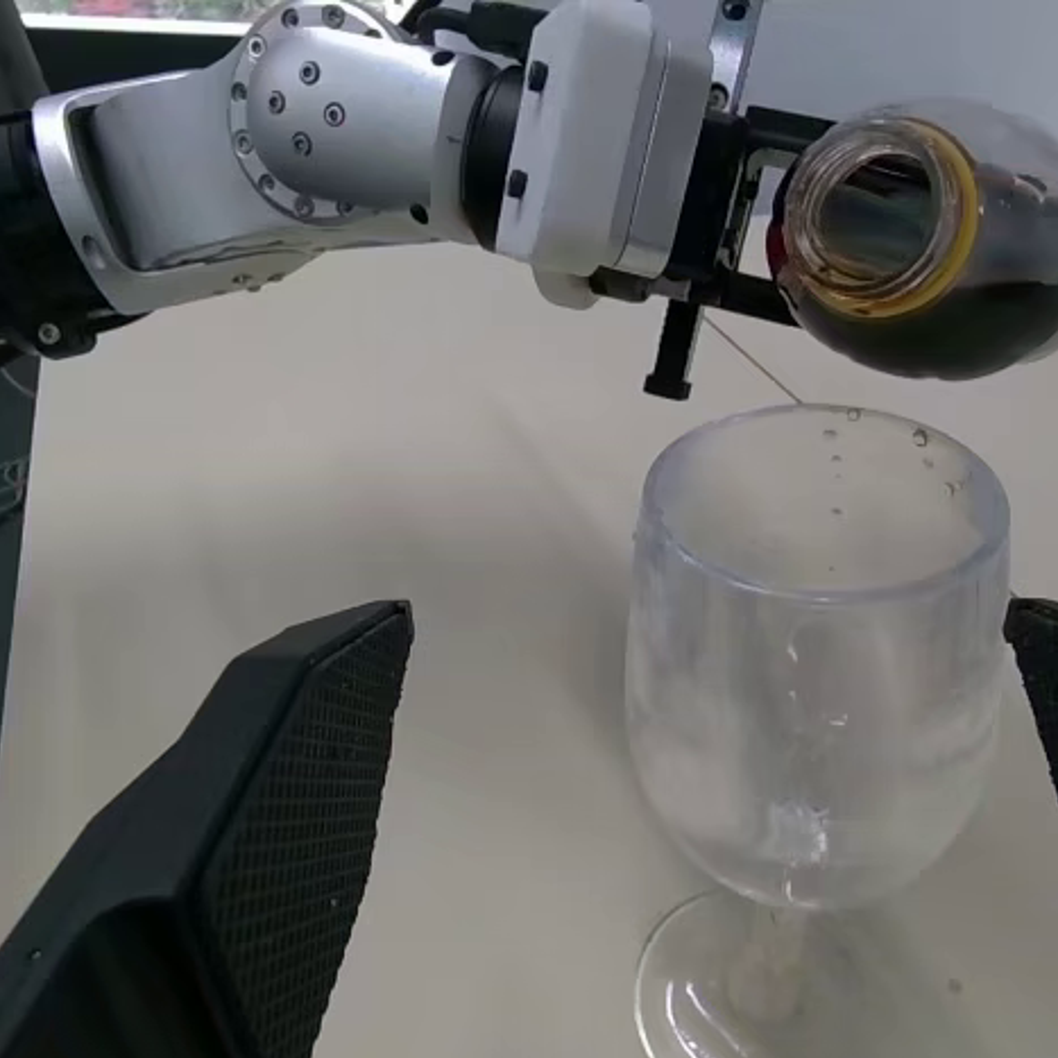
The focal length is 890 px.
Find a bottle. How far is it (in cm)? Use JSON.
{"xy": [939, 243], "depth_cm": 14.6}
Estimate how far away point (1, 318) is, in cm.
25.0
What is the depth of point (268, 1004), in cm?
6.5
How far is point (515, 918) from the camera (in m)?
0.256
